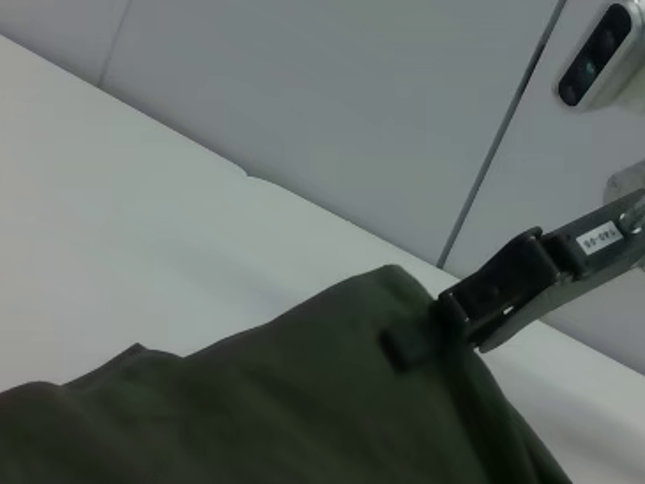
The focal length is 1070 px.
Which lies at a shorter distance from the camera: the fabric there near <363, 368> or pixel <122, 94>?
fabric there near <363, 368>

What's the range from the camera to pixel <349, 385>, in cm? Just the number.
50

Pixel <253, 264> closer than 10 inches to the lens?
No.

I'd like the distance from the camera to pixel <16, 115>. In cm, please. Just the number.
81

